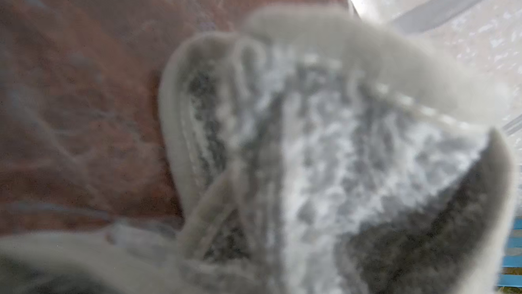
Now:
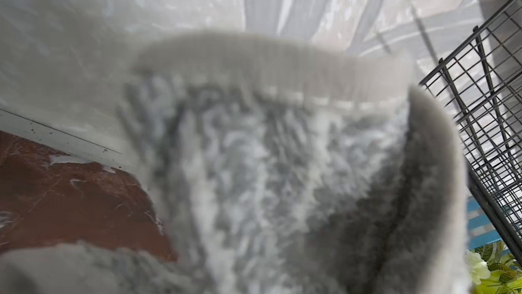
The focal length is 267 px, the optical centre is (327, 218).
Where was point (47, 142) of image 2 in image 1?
out of view
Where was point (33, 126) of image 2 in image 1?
out of view
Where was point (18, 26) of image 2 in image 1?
out of view
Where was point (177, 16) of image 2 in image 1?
out of view
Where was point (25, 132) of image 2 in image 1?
out of view
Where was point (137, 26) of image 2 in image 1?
out of view
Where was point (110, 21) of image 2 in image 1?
out of view
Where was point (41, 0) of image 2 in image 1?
out of view
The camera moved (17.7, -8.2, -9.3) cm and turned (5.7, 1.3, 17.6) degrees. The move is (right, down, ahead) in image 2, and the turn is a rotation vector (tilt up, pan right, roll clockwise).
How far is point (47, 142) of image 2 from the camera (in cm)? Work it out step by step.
Same point in image 1: out of view, so can't triangulate
Estimated depth ≈ 24.3 cm
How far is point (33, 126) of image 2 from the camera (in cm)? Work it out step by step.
Same point in image 1: out of view, so can't triangulate
Estimated depth ≈ 24.1 cm
